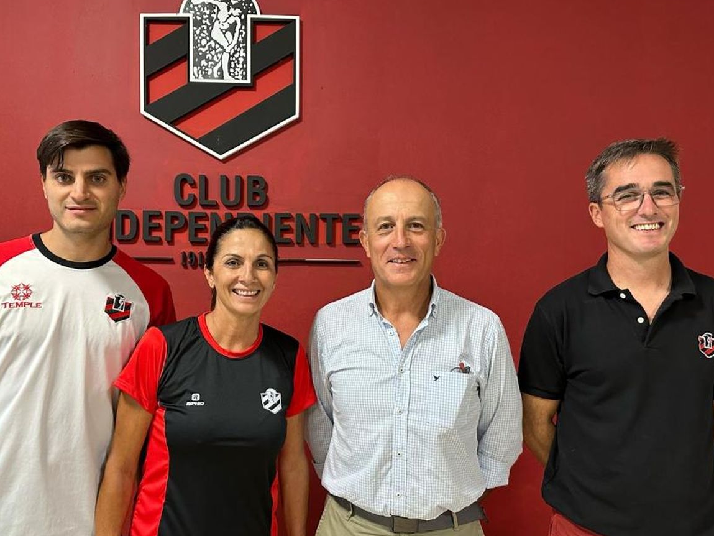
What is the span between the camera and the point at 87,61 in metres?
2.14

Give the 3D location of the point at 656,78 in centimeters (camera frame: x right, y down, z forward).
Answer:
(109, -69, 229)

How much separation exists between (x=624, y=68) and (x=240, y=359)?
1.77 m

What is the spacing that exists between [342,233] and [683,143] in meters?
1.30

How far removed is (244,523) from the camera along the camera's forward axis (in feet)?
4.85

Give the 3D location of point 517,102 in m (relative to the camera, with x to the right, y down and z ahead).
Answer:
(0.59, -0.61, 2.27)

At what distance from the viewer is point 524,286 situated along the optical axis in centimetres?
227

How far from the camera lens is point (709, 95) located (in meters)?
2.30

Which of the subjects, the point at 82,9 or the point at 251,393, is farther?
the point at 82,9

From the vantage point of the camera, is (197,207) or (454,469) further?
(197,207)

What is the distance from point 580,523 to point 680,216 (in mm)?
1267

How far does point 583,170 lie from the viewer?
2.28m

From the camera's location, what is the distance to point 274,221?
219cm

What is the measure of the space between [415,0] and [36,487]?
201 centimetres

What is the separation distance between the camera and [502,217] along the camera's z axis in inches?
89.1

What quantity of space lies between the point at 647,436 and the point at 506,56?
55.4 inches

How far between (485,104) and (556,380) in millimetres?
1072

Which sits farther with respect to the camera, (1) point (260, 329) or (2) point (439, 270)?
(2) point (439, 270)

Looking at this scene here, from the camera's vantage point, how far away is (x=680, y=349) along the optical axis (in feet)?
5.30

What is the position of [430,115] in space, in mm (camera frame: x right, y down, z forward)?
(269, -559, 2246)

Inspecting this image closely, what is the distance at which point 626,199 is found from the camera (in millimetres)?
1648
